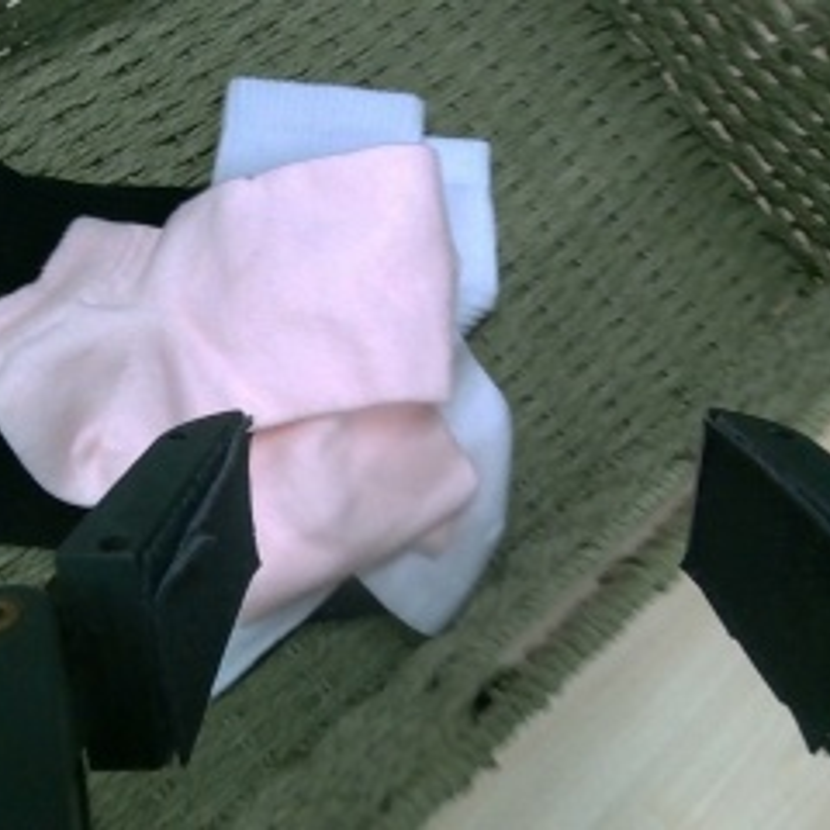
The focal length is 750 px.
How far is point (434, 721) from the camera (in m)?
0.156
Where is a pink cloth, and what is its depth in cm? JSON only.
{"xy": [264, 309], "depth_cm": 21.2}
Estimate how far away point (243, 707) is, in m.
0.229
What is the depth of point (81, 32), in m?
0.265
